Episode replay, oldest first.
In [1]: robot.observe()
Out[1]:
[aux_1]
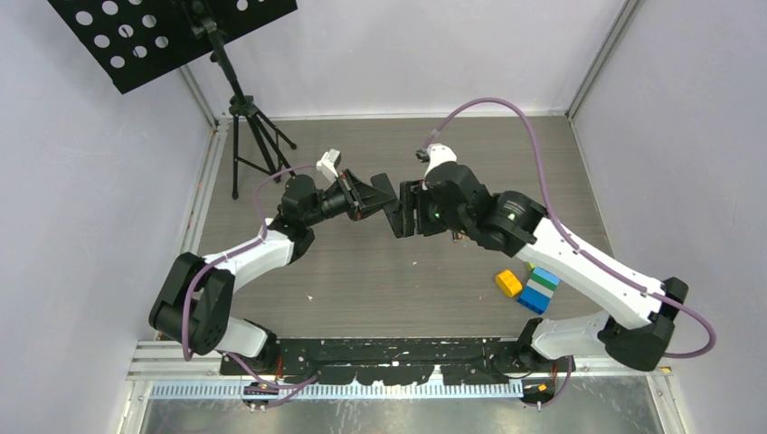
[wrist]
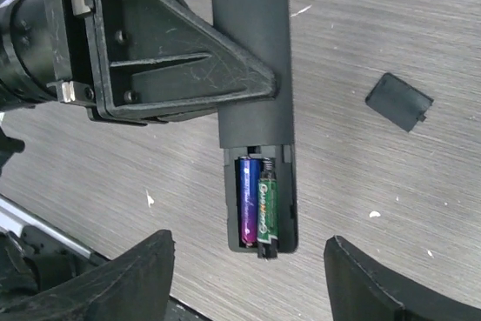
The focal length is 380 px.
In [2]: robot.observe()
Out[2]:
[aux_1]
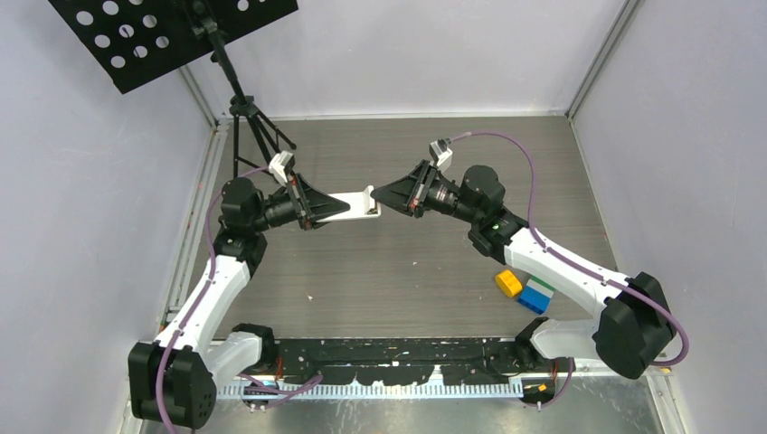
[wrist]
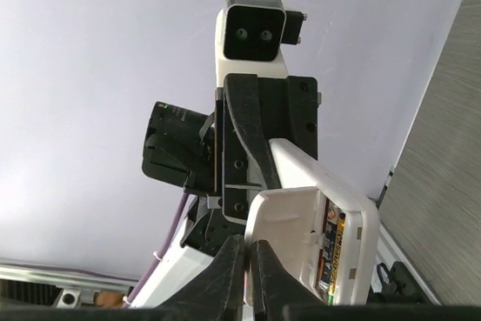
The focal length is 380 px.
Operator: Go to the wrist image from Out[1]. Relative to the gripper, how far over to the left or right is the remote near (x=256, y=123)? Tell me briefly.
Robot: About 0.3 cm right, I think.
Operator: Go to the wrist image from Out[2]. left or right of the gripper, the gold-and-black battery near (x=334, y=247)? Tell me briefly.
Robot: right
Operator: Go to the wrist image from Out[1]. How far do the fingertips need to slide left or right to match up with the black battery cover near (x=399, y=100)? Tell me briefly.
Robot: About 14.8 cm right.
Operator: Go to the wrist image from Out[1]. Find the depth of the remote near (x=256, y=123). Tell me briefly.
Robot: Approximately 18.4 cm.
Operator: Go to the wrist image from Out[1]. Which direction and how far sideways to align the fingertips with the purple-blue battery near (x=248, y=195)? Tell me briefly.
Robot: Estimate: 0.1 cm left.
